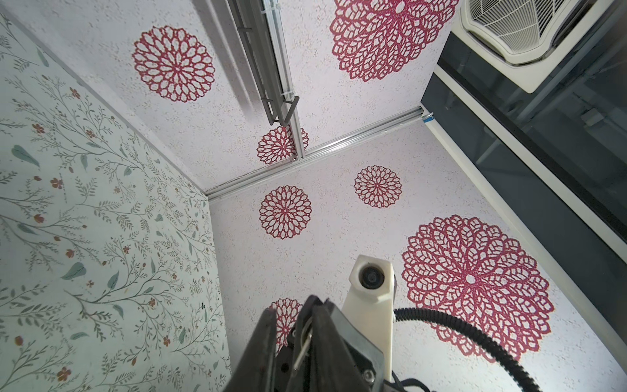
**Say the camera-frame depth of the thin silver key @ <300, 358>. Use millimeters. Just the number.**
106

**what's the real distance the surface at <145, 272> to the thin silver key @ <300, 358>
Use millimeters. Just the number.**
449

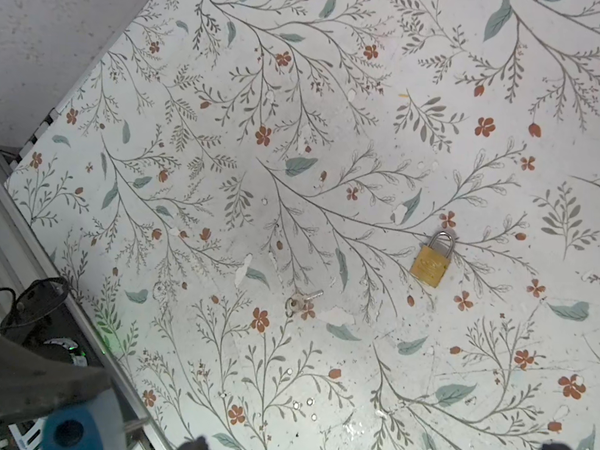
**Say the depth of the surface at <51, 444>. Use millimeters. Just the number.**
118

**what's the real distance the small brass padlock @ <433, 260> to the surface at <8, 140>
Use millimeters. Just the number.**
576

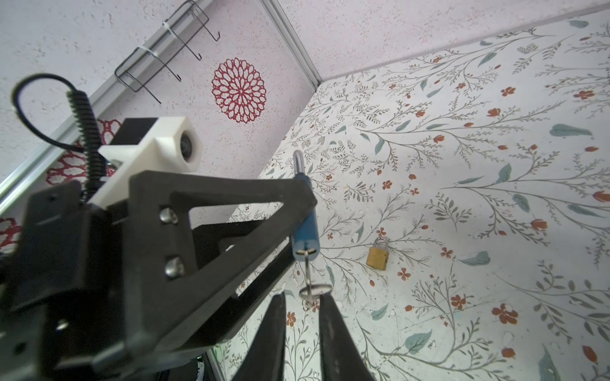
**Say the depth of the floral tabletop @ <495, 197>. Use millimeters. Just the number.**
253

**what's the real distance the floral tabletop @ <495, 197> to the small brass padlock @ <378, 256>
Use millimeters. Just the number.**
152

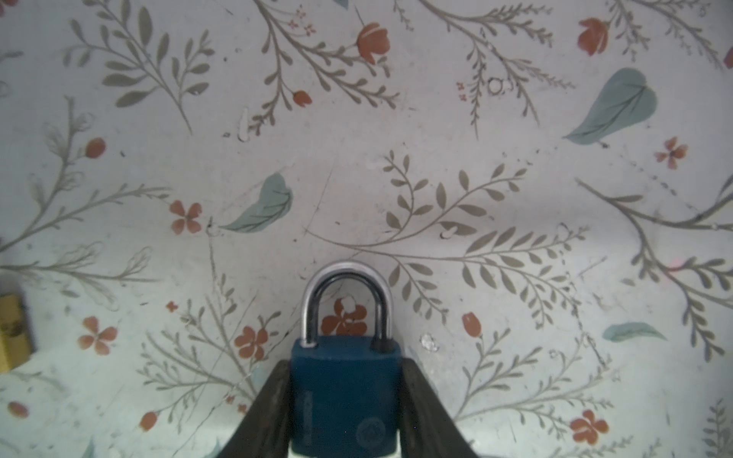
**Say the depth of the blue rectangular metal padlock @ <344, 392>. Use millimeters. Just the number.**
81

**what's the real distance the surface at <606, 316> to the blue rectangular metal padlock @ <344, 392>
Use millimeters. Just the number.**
103

